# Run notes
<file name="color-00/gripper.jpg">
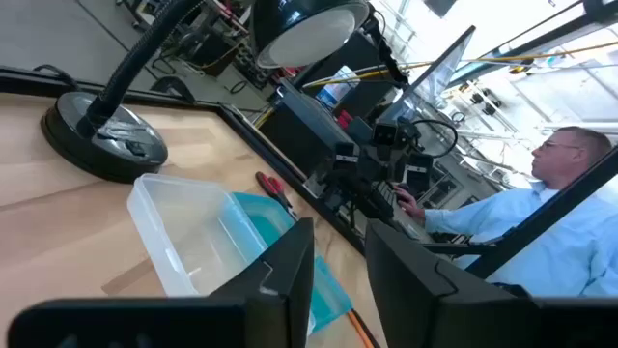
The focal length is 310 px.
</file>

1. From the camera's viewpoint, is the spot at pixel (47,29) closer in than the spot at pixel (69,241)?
No.
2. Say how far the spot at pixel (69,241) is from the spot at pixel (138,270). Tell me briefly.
The distance is about 5.6 centimetres.
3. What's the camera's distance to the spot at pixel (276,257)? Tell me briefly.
Looks like 7.4 centimetres.
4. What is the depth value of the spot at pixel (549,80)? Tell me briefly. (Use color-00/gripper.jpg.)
About 327.2 centimetres from the camera.
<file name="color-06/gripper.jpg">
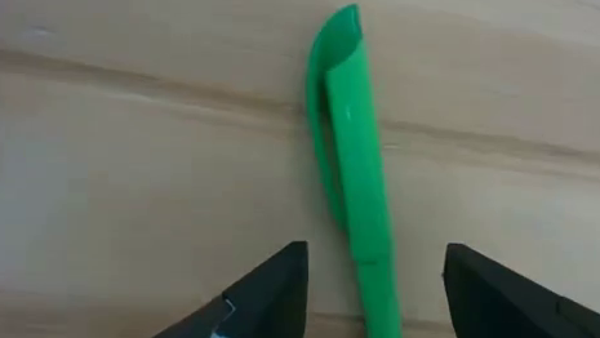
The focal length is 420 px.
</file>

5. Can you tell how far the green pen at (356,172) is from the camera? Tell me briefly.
Estimated at 10.6 centimetres.
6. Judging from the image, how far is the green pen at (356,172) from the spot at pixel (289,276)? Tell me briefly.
Around 3.4 centimetres, point to point.
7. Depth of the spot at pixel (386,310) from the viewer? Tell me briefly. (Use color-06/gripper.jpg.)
I'd estimate 11.2 centimetres.
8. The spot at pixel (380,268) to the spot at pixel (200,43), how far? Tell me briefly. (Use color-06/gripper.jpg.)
Best guess: 7.5 centimetres.
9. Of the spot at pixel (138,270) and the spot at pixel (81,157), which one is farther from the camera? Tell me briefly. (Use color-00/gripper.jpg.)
The spot at pixel (81,157) is the more distant one.
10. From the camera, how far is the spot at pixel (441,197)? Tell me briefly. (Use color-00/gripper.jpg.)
356.1 centimetres or so.
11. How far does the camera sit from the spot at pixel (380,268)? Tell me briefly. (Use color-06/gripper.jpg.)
Roughly 11.0 centimetres.
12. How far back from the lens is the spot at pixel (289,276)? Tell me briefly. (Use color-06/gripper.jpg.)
Roughly 8.4 centimetres.
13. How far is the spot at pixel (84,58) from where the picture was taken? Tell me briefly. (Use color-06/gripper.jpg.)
Looks like 10.8 centimetres.
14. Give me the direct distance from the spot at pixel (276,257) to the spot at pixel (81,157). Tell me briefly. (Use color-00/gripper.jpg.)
Best guess: 32.8 centimetres.
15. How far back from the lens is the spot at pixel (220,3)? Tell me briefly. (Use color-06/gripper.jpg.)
Roughly 10.9 centimetres from the viewpoint.
